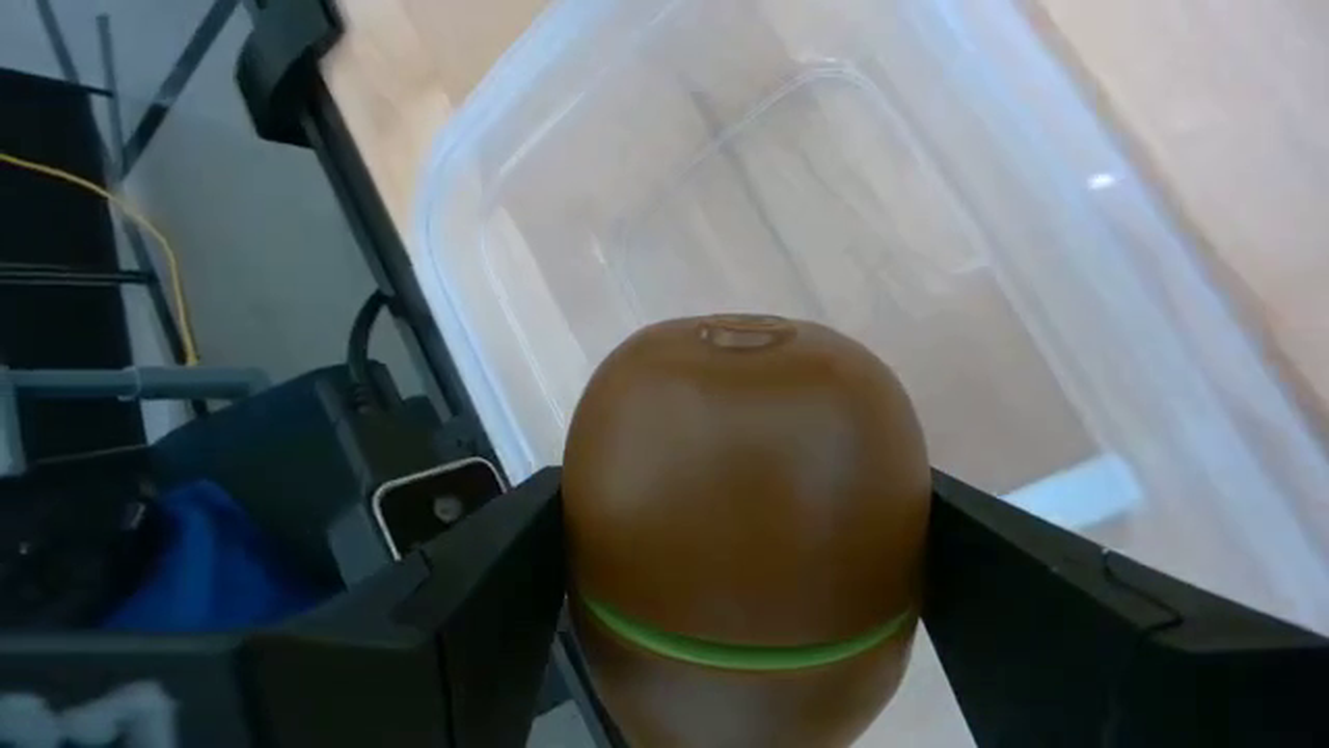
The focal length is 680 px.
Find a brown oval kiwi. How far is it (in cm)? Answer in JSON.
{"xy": [742, 518], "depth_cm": 8.1}
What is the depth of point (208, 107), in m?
1.692
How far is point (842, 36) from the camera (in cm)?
15.7
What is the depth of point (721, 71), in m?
0.172
